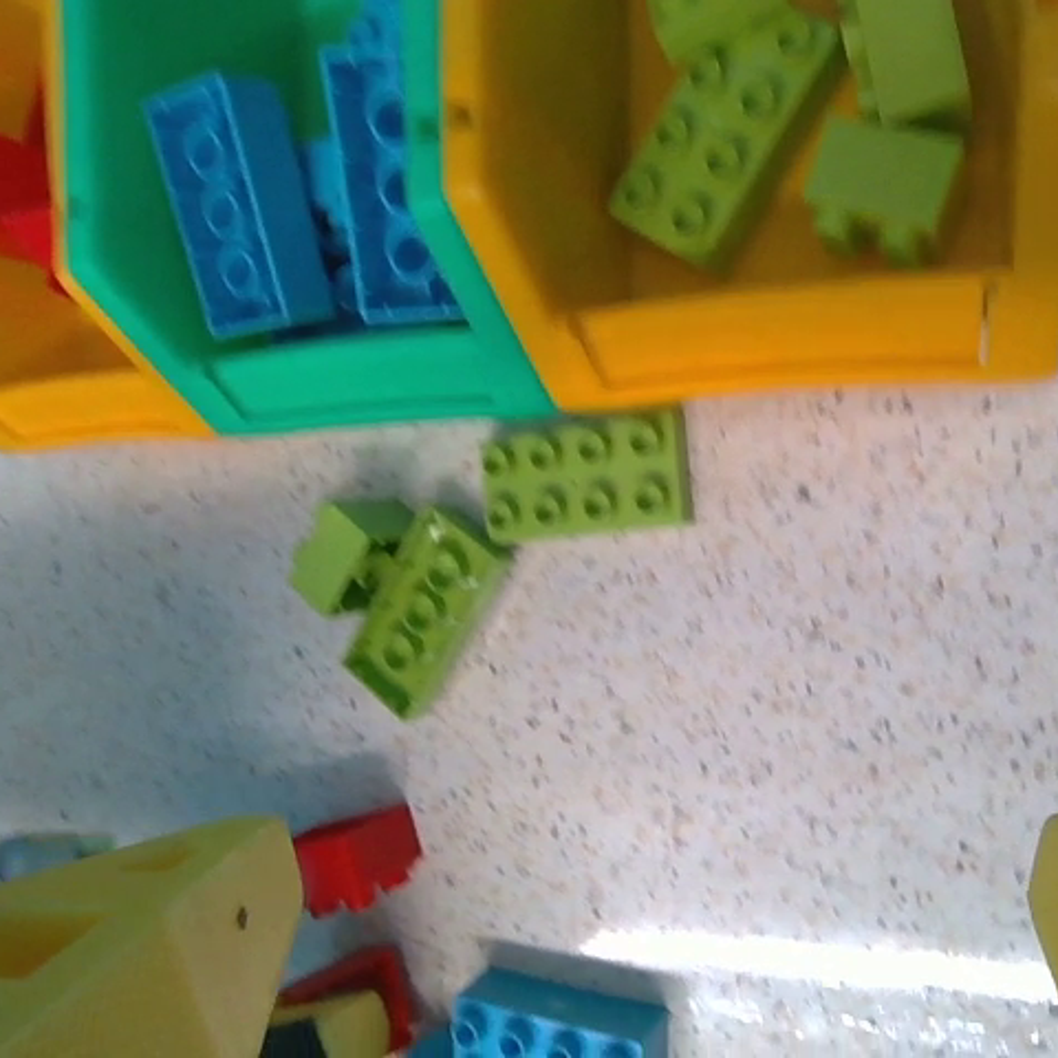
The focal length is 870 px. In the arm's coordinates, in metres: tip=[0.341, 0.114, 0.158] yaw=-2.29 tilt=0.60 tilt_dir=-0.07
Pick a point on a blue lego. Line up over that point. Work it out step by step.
Blue lego: at (228, 153)
Going straight down, the gripper lands at: (874, 670)
Error right in the image ≈ -0.159 m
Error up in the image ≈ 0.141 m
Image right, in the arm's axes = (cos(yaw), sin(yaw)) = (cos(-2.29), sin(-2.29)) = (-0.659, -0.752)
Image up, in the arm's axes = (-sin(yaw), cos(yaw)) = (0.752, -0.659)
Move = error right × image right + error up × image up = -0.159 × (-0.659, -0.752) + 0.141 × (0.752, -0.659) = (0.211, 0.027) m
Target = tip + move = (0.341, 0.114) + (0.211, 0.027) = (0.552, 0.141) m
Length of the move = √(0.211² + 0.027²) = 0.213 m
Lined up to begin with (within 0.02 m)? 0.213 ≥ 0.02, so no
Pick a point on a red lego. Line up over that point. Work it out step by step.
Red lego: at (353, 858)
Going straight down, the gripper lands at: (874, 670)
Error right in the image ≈ -0.152 m
Error up in the image ≈ -0.061 m
Image right, in the arm's axes = (cos(yaw), sin(yaw)) = (cos(-2.29), sin(-2.29)) = (-0.659, -0.752)
Image up, in the arm's axes = (-sin(yaw), cos(yaw)) = (0.752, -0.659)
Move = error right × image right + error up × image up = -0.152 × (-0.659, -0.752) + (-0.061) × (0.752, -0.659) = (0.054, 0.155) m
Target = tip + move = (0.341, 0.114) + (0.054, 0.155) = (0.395, 0.269) m
Length of the move = √(0.054² + 0.155²) = 0.164 m
Lined up to begin with (within 0.02 m)? 0.164 ≥ 0.02, so no
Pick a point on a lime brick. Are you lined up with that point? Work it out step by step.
Lime brick: at (693, 192)
Going straight down, the gripper lands at: (874, 670)
Error right in the image ≈ -0.038 m
Error up in the image ≈ 0.122 m
Image right, in the arm's axes = (cos(yaw), sin(yaw)) = (cos(-2.29), sin(-2.29)) = (-0.659, -0.752)
Image up, in the arm's axes = (-sin(yaw), cos(yaw)) = (0.752, -0.659)
Move = error right × image right + error up × image up = -0.038 × (-0.659, -0.752) + 0.122 × (0.752, -0.659) = (0.117, -0.052) m
Target = tip + move = (0.341, 0.114) + (0.117, -0.052) = (0.458, 0.062) m
Length of the move = √(0.117² + (-0.052)²) = 0.128 m
Lined up (within 0.02 m)? 0.128 ≥ 0.02, so no
